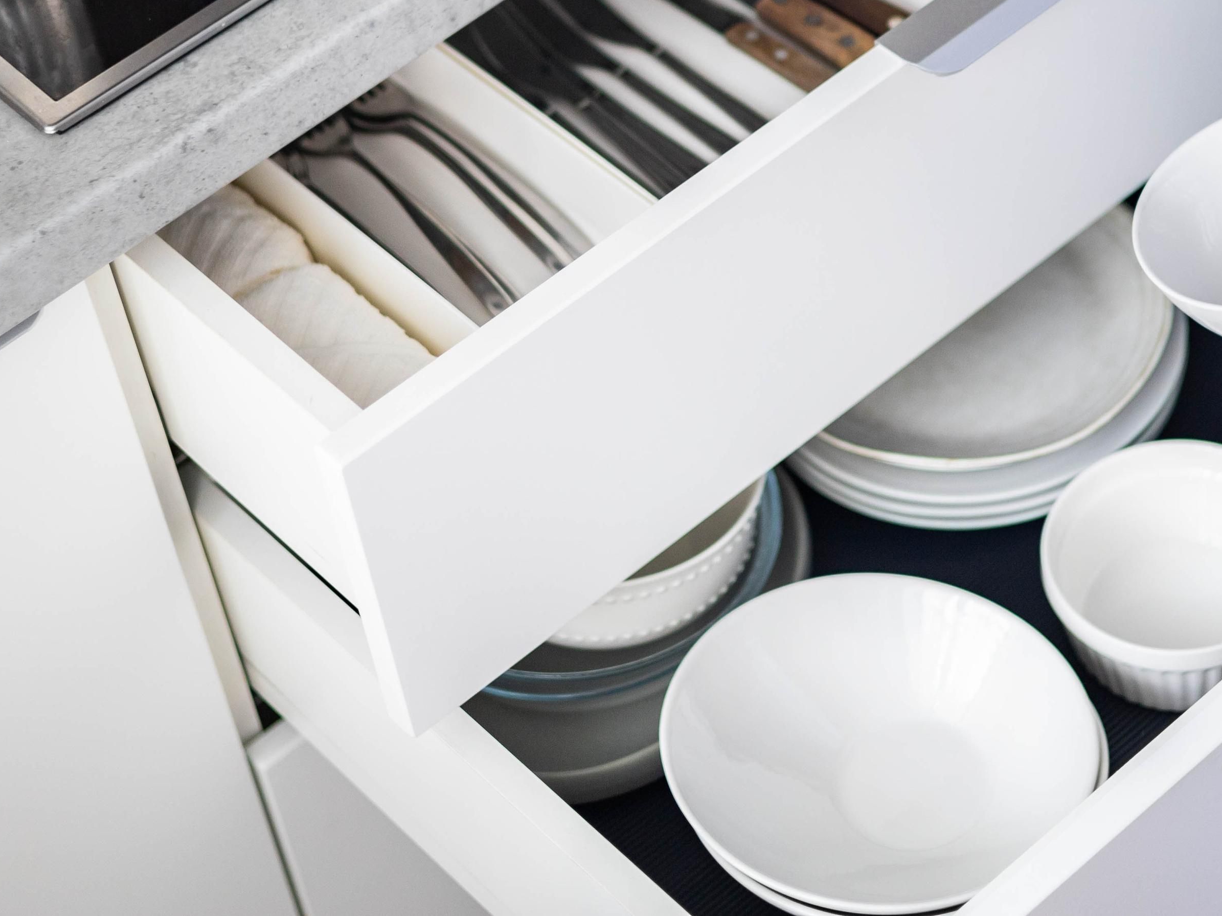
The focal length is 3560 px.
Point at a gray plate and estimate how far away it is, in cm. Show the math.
Location: (620, 715)
Edge pixels: (536, 776), (810, 539)
Apparent size = √((810 − 536)² + (776 − 539)²) = 362 px
Physical size ≈ 15.8 cm
Depth = focal length × physical size ÷ apparent size = 3560 × 15.8 ÷ 362 = 155.4 cm
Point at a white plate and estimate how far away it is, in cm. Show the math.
Location: (1001, 480)
Edge pixels: (833, 500), (1170, 414)
Apparent size = √((1170 − 833)² + (500 − 414)²) = 348 px
Physical size ≈ 15.6 cm
Depth = focal length × physical size ÷ apparent size = 3560 × 15.6 ÷ 348 = 159.6 cm
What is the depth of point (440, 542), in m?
1.334
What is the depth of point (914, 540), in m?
1.605
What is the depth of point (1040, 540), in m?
1.580
